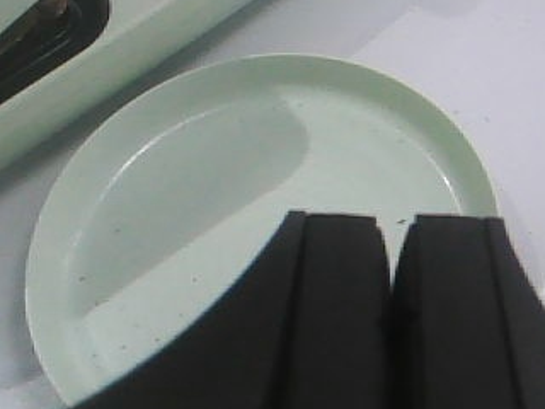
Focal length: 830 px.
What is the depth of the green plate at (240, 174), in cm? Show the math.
True span ≈ 17.9 cm
Opposite edges: (26, 281), (438, 108)
Span in pixels = √((438 - 26)² + (281 - 108)²) = 447 px
Distance = focal length × true span / span in pixels = 830 × 17.9 / 447 = 33.2 cm
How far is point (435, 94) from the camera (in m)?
0.40
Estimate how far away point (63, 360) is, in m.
0.31
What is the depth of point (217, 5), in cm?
38.6
